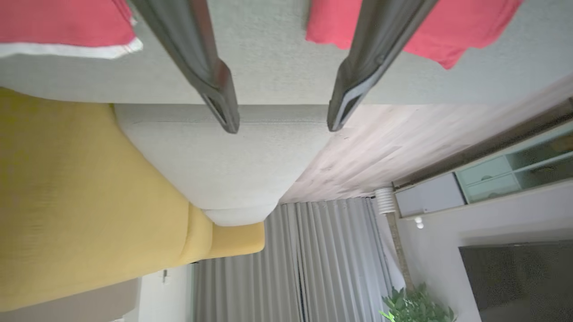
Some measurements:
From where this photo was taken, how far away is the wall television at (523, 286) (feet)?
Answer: 5.5
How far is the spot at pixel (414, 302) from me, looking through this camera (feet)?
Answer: 8.5
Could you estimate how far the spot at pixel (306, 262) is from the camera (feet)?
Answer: 10.9
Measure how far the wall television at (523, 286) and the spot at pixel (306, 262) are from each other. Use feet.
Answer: 7.9
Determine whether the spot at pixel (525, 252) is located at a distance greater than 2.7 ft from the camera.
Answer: Yes.
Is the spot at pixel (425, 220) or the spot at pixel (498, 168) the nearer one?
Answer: spot at pixel (498, 168)
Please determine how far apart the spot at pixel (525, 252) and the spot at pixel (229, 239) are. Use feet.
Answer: 8.8
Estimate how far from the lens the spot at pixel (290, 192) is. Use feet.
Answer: 9.1
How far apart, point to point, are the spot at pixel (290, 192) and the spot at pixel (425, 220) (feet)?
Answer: 5.8
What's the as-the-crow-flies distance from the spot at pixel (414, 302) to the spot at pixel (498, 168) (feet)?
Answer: 6.4
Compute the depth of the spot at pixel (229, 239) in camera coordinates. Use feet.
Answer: 8.1
